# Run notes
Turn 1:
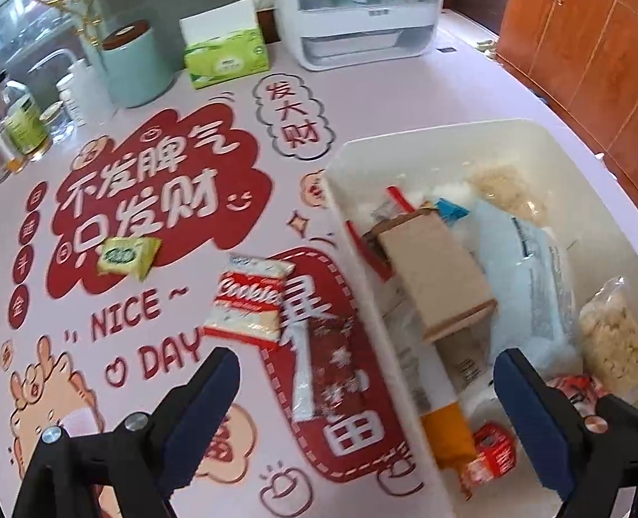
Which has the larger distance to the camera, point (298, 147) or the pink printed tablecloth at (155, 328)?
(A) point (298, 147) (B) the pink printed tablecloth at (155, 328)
A
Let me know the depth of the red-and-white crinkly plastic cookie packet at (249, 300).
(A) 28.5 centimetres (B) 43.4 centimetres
A
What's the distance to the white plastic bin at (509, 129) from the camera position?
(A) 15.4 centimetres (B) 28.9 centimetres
B
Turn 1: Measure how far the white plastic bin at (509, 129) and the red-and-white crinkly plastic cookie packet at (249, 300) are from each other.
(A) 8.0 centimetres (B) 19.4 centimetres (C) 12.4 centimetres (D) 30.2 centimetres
D
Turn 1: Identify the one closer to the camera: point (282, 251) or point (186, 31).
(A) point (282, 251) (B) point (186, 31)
A
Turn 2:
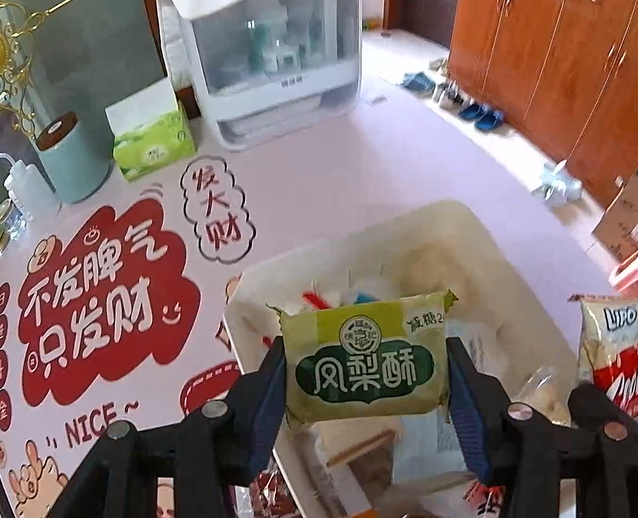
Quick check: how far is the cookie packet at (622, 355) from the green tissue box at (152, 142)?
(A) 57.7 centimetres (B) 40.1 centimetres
A
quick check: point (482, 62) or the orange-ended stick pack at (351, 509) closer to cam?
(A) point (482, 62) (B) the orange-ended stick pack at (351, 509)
B
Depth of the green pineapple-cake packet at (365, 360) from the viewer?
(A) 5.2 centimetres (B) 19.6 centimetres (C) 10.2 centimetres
C
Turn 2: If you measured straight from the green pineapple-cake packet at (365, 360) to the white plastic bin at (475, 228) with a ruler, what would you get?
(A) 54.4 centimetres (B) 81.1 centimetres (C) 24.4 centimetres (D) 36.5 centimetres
C
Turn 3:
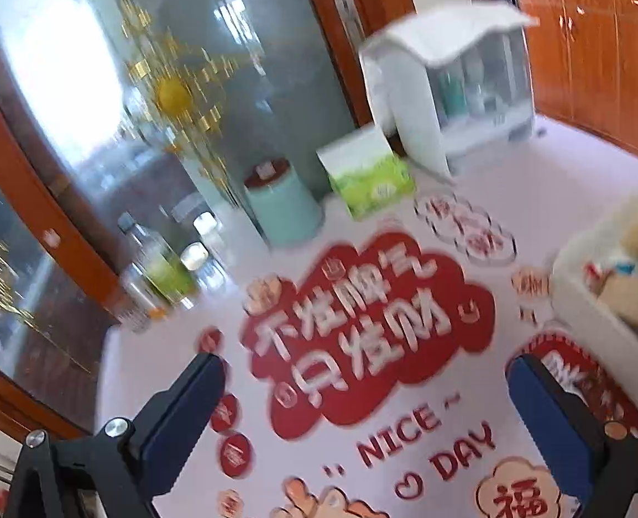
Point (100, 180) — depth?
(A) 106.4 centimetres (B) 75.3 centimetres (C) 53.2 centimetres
C
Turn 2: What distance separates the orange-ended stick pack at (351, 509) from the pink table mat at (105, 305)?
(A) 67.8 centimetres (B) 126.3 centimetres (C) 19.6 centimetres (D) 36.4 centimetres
D
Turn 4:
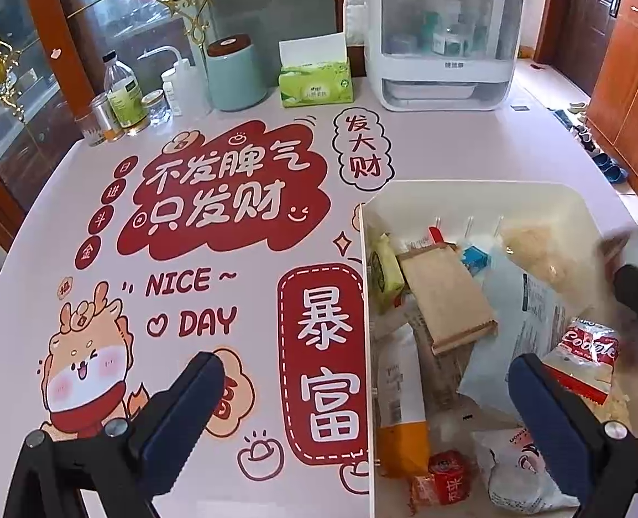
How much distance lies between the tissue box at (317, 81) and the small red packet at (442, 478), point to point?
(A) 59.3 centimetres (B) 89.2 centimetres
A
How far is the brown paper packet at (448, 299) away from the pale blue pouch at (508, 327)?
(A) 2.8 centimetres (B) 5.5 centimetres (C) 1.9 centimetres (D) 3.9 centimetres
B
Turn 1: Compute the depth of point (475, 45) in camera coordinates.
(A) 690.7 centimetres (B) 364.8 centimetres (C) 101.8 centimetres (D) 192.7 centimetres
D
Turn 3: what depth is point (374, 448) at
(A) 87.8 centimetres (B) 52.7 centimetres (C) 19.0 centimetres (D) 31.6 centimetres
D
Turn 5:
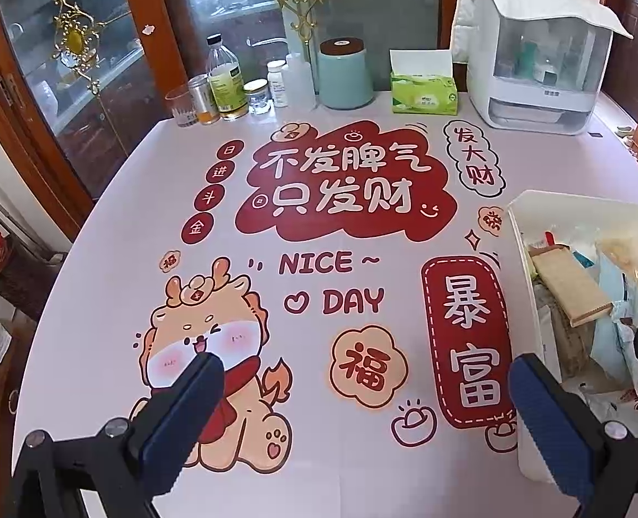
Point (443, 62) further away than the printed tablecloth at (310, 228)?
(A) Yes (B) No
A
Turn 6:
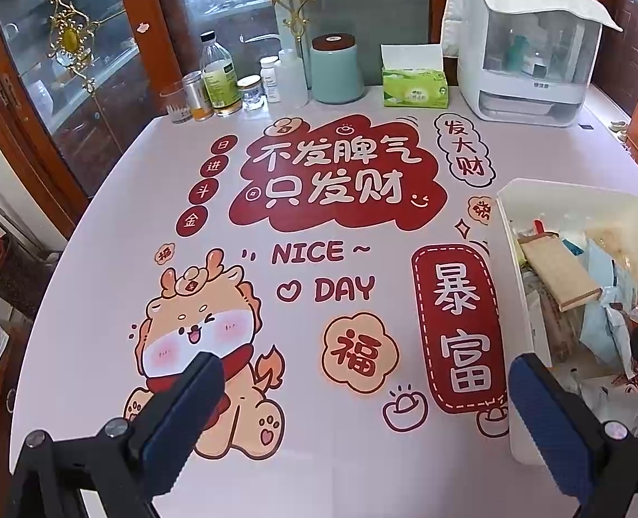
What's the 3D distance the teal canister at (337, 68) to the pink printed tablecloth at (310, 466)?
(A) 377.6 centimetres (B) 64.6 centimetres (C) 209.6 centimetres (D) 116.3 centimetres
B
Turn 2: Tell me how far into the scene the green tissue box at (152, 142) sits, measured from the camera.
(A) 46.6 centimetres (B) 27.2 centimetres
A
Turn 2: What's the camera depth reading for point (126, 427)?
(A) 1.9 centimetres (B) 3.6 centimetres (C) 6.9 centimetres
C
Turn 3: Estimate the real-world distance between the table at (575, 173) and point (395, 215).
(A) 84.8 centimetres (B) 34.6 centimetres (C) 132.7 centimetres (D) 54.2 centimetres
B
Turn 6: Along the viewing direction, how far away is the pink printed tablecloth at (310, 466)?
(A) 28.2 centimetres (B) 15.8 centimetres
A
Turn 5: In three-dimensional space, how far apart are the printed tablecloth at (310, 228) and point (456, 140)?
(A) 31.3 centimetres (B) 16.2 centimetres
A
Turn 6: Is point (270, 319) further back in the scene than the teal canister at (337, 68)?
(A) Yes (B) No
B
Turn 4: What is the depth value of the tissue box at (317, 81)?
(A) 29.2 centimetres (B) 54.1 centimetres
B
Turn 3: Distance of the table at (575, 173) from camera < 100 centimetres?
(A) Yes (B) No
A
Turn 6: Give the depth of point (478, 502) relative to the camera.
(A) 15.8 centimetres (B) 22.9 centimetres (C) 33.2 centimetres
B
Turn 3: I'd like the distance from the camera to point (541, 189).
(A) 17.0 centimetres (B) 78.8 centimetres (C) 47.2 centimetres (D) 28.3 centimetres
C
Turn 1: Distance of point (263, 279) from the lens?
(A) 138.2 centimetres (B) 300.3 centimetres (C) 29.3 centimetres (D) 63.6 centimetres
C
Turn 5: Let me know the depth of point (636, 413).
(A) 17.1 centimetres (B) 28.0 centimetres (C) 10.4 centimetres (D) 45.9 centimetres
A
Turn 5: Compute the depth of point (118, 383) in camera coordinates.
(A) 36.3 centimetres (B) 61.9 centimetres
A
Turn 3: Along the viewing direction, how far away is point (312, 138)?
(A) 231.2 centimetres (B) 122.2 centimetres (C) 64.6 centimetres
C
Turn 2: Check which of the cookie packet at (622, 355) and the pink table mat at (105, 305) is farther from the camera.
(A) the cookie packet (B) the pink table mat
B
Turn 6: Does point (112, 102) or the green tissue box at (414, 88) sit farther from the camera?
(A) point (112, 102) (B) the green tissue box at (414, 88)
A
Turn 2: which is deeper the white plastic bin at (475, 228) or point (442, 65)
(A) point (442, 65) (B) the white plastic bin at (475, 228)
A
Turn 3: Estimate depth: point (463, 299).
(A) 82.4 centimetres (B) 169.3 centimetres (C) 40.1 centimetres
C
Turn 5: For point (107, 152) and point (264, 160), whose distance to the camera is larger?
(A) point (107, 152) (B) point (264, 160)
A
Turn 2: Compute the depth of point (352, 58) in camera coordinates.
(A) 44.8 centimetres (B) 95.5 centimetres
A
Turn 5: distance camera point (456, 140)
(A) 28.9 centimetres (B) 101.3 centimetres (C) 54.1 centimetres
C
